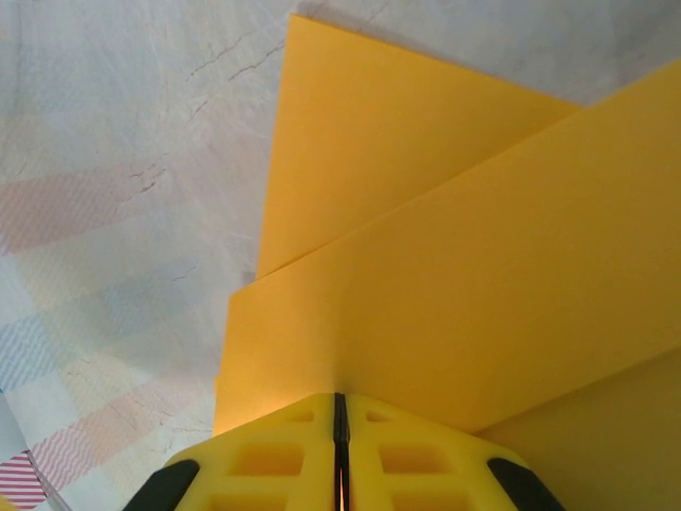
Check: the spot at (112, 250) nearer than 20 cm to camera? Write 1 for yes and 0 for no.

1

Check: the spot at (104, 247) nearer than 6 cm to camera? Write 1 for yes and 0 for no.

0

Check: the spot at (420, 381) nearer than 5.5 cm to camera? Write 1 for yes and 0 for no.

0

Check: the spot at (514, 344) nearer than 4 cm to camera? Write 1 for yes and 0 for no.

0

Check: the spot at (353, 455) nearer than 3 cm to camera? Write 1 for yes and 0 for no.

0

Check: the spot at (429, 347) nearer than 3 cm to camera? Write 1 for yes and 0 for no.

0

